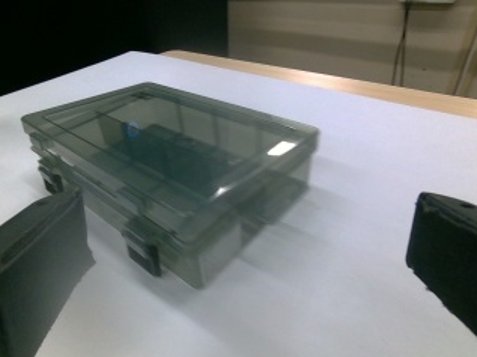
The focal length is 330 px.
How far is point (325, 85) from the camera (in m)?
0.47
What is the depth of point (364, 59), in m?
1.40
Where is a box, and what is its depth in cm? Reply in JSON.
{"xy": [176, 158], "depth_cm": 25.2}
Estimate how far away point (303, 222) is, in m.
0.22
